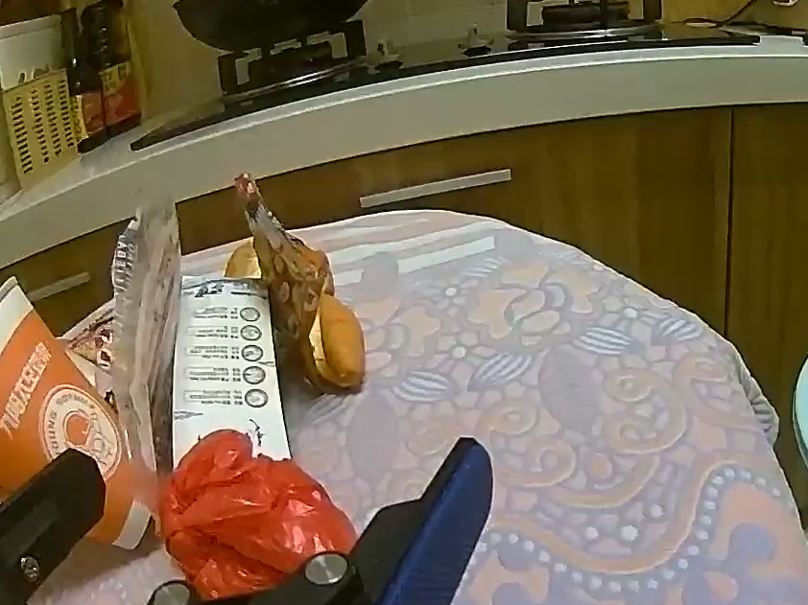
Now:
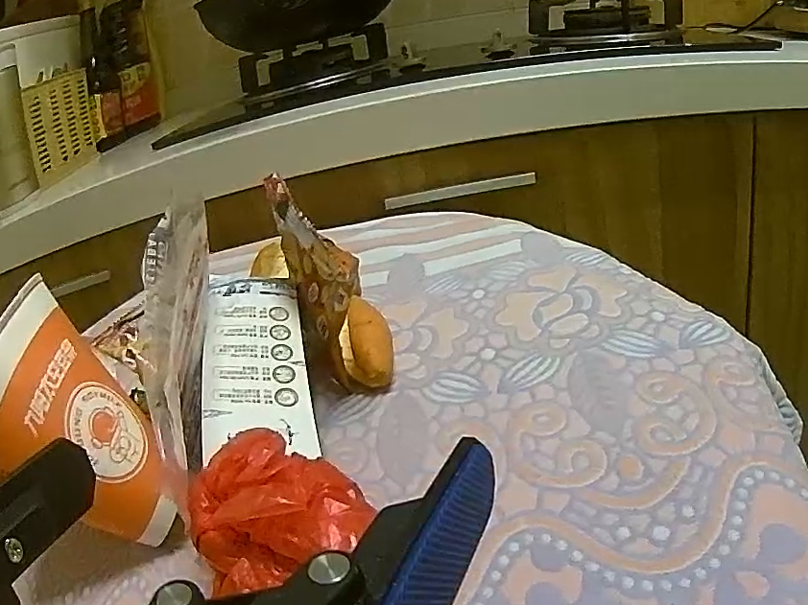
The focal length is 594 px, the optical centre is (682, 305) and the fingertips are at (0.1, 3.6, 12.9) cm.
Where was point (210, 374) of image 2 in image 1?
[181, 375]
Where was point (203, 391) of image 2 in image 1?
[175, 393]
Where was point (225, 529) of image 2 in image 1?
[193, 531]
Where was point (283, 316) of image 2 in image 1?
[254, 317]
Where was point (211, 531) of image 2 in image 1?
[180, 533]
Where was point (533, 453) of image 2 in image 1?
[502, 452]
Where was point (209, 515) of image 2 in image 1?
[178, 516]
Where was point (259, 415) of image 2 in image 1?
[229, 416]
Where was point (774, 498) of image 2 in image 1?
[745, 496]
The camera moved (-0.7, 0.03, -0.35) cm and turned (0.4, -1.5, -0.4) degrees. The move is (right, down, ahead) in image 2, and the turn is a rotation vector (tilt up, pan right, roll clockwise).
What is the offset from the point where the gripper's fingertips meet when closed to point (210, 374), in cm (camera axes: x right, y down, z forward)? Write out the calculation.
Match in image 1: (181, 375)
Lens distortion: too large to triangulate
Estimated depth ≈ 19.7 cm
Right of the camera ≈ -20.6 cm
Down from the camera ≈ 3.0 cm
From the fingertips = (right, down, depth) − fingertips = (-20.6, 3.0, 19.7) − (0.1, 3.6, 12.9) = (-20.7, -0.6, 6.8) cm
Between the fingers? no
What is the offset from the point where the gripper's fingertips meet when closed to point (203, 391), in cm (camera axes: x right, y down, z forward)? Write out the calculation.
Match in image 1: (175, 393)
Lens distortion: too large to triangulate
Estimated depth ≈ 18.9 cm
Right of the camera ≈ -20.3 cm
Down from the camera ≈ 3.7 cm
From the fingertips = (right, down, depth) − fingertips = (-20.3, 3.7, 18.9) − (0.1, 3.6, 12.9) = (-20.4, 0.1, 6.0) cm
Between the fingers? no
